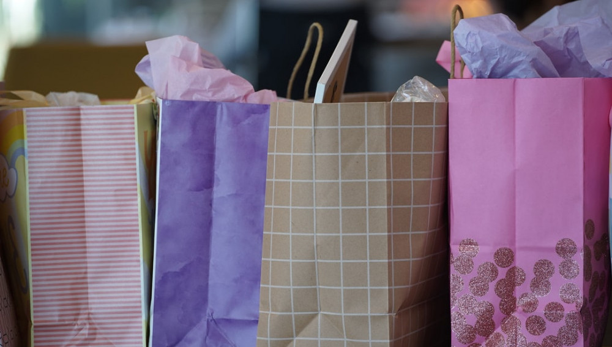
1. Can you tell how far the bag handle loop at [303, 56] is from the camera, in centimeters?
That's 107.4 cm.
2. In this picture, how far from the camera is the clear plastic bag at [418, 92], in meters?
The depth is 0.894 m.
